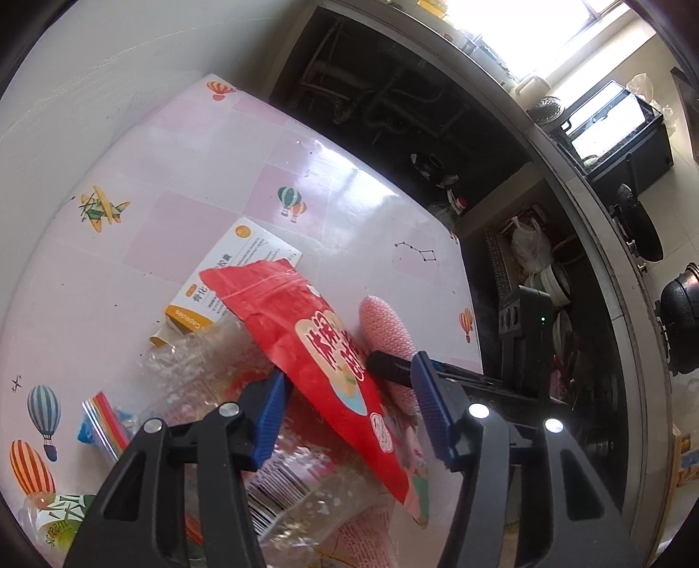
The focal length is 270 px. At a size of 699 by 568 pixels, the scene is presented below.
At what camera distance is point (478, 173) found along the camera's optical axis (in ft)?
3.927

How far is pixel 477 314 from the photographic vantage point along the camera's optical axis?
1158 mm

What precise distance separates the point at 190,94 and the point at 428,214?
19.00 inches

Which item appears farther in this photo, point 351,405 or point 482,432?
point 351,405

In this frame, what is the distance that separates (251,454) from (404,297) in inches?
11.51

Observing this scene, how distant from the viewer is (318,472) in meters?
0.110

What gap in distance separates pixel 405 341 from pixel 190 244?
0.702 feet

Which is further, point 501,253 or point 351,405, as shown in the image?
point 501,253

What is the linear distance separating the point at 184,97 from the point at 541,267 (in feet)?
3.640

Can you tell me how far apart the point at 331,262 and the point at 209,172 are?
0.185 m

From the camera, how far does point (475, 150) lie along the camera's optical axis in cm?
115.4

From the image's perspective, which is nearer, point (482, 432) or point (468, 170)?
point (482, 432)

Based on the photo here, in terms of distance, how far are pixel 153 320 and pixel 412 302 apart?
0.292 metres

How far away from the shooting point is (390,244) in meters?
0.368

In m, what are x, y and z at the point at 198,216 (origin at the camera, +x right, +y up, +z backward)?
(-0.155, 0.081, -0.239)

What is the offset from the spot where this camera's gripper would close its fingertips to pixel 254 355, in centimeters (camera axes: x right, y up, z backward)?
(-4.8, 0.4, 0.2)

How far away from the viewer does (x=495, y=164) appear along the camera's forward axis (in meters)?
1.102

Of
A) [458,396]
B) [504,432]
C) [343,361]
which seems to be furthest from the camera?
[343,361]

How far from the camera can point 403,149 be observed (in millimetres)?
1173

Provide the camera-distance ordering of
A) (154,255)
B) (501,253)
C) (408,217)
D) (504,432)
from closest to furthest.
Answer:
(504,432) < (154,255) < (408,217) < (501,253)

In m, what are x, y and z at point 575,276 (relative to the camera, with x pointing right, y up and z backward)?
(1.077, 0.087, -0.945)

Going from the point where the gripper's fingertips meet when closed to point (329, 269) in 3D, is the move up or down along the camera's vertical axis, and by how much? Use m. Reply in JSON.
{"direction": "up", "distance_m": 0.063}

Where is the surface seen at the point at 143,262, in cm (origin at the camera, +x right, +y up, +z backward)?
(-18.7, 2.9, -19.1)

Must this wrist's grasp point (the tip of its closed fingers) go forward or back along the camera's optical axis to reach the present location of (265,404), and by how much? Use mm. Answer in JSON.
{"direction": "back", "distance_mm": 47}

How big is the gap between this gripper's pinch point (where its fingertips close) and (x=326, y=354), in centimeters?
1.3

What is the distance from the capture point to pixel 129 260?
183mm

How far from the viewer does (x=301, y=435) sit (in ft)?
0.375
